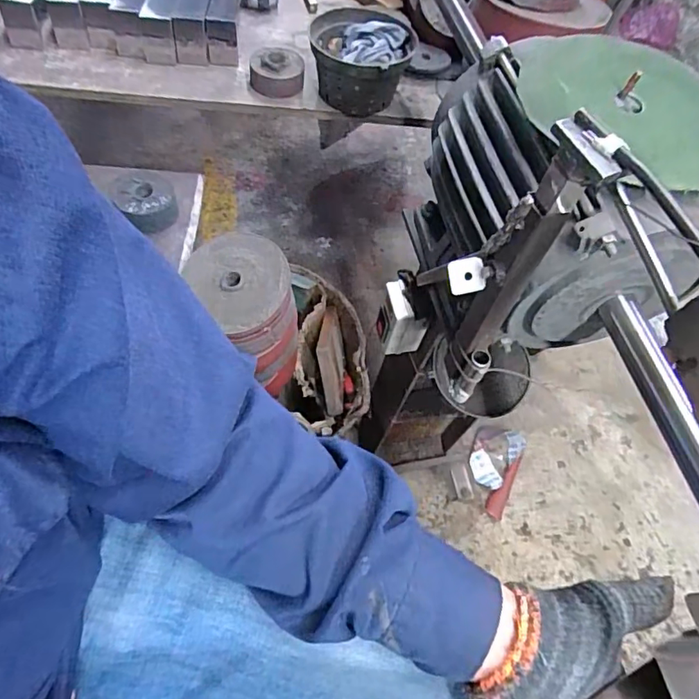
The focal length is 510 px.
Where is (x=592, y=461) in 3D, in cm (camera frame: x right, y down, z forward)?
(61.6, 27.0, 132.8)

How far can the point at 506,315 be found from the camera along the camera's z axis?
0.455 m

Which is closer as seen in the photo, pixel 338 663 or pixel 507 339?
pixel 338 663

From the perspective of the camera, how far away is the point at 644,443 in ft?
4.458

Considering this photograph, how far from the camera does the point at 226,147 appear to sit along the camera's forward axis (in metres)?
1.742

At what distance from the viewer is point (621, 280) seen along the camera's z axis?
0.427 metres

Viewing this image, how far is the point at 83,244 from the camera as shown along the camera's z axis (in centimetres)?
21.3

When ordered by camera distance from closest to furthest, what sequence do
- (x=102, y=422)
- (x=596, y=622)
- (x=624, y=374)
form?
1. (x=102, y=422)
2. (x=596, y=622)
3. (x=624, y=374)

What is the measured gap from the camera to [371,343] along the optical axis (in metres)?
1.390

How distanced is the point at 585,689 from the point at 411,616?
0.372 ft

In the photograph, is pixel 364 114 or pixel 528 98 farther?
pixel 364 114

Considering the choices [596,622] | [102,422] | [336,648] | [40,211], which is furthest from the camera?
[336,648]

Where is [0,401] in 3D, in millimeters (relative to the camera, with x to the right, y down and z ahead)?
(-146, 19, 219)

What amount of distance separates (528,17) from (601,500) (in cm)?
109.3

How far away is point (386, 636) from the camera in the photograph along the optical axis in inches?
13.70

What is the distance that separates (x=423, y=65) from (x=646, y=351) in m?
0.730

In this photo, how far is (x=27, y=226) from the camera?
0.614 feet

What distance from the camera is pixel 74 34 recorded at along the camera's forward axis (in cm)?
84.7

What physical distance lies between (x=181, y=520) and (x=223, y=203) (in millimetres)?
1423

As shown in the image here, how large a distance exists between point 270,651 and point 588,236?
1.253 ft

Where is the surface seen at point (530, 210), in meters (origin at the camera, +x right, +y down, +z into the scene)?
(0.124, -0.098, 0.339)

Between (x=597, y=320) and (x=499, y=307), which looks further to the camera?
(x=597, y=320)

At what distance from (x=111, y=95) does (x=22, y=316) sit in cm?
81.7
